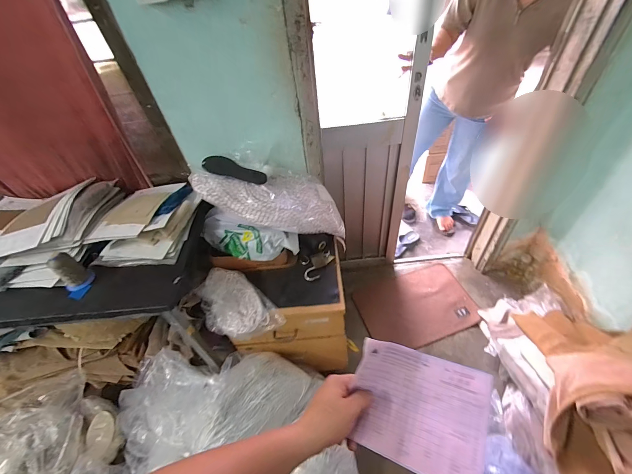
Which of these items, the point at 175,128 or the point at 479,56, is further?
the point at 479,56

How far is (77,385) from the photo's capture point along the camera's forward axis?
991 mm

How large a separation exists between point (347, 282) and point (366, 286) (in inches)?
3.93

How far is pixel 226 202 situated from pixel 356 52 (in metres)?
0.602

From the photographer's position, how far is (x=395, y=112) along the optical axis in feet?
3.309

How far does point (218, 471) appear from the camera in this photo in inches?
12.42

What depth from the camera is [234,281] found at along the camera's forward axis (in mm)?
918

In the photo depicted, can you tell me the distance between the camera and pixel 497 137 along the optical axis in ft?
3.707

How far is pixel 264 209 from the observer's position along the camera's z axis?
905 mm

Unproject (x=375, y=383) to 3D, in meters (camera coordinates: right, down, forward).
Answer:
(0.089, 0.219, 0.436)

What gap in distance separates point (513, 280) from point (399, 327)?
64.7cm

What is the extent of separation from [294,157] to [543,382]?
114.7 cm

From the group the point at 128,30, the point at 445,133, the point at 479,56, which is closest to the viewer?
the point at 128,30

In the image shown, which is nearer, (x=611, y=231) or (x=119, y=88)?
(x=119, y=88)

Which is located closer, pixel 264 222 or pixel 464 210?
pixel 264 222

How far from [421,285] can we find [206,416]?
1.108m

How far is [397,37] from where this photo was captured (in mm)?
867

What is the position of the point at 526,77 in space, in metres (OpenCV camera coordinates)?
(0.914, -0.696, 1.266)

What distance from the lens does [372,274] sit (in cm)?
153.8

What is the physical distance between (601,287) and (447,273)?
1.903ft

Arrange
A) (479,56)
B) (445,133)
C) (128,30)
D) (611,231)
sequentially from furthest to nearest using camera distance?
(445,133)
(479,56)
(611,231)
(128,30)

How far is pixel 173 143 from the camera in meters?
1.041

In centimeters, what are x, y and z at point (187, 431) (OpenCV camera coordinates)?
(-39.3, 59.5, 88.9)
